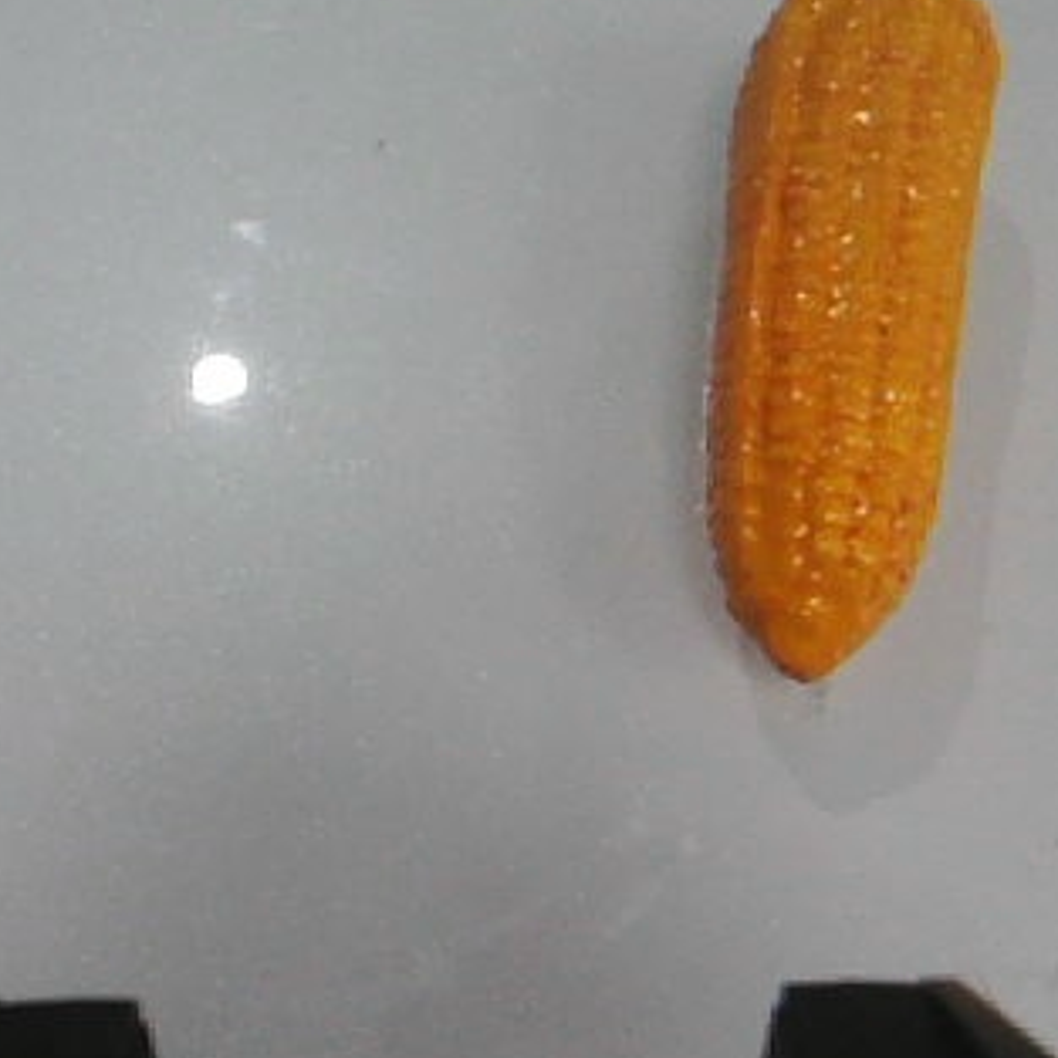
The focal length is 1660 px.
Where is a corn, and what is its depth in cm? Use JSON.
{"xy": [863, 109], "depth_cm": 29.1}
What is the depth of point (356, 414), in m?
0.323
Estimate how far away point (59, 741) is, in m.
0.303
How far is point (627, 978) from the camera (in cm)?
27.9
